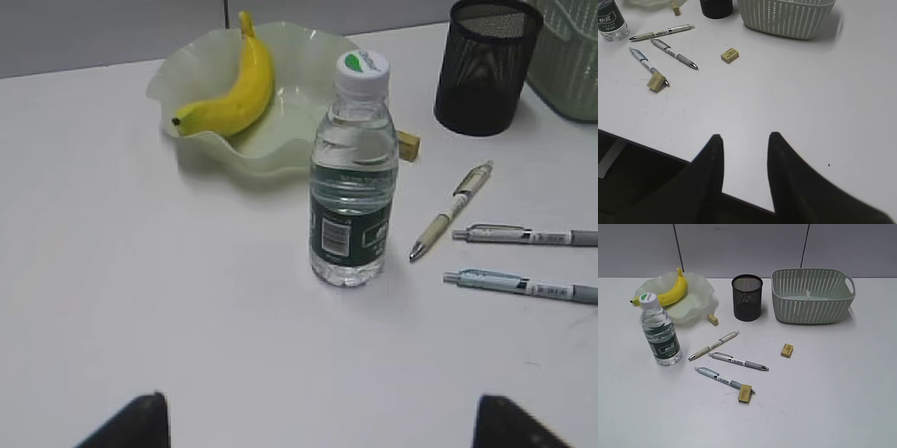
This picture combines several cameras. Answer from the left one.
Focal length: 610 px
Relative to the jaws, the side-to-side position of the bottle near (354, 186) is 3 cm to the right.
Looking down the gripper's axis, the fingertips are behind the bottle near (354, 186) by 28 cm.
